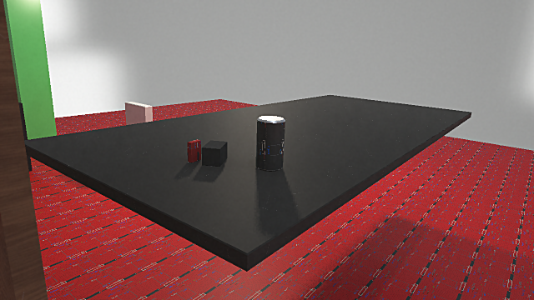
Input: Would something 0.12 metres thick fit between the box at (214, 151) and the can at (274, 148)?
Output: No.
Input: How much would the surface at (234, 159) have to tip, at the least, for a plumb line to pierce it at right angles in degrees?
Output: 0
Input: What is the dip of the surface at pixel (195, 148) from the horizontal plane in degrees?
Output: 90
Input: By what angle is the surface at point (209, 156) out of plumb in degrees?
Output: 0
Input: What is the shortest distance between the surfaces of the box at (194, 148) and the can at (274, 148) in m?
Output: 0.14
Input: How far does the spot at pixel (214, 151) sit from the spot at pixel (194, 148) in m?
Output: 0.06
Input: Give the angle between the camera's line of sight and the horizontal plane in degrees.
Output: 16
